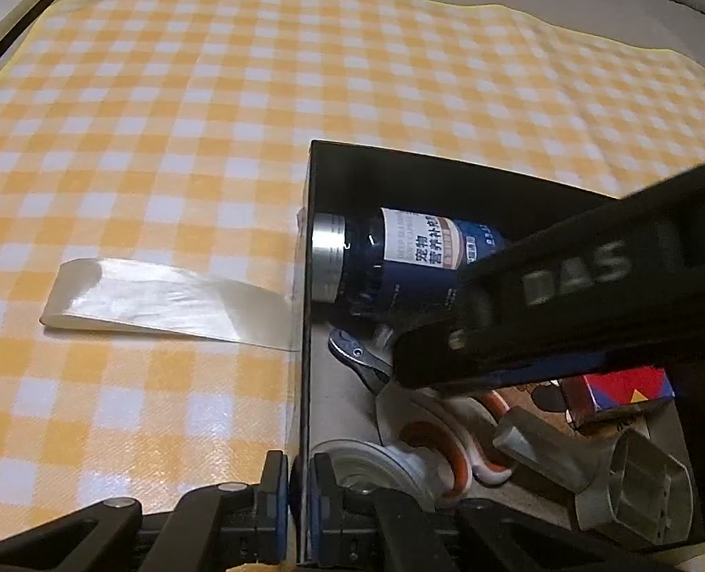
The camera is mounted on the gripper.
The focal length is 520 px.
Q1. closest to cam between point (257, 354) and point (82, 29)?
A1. point (257, 354)

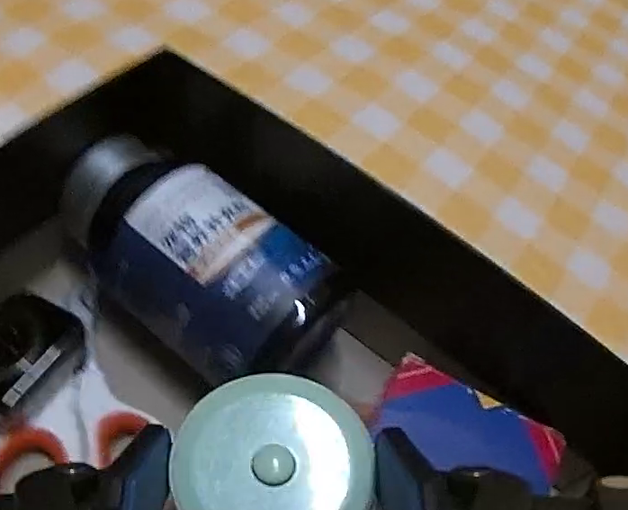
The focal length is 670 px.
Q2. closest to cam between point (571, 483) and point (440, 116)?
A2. point (571, 483)

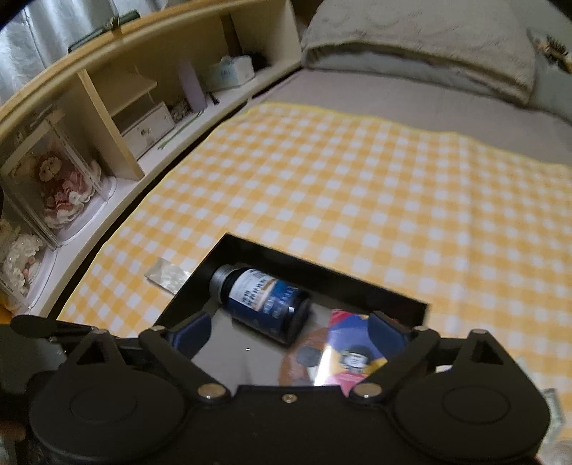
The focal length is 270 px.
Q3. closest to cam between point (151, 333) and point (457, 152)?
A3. point (151, 333)

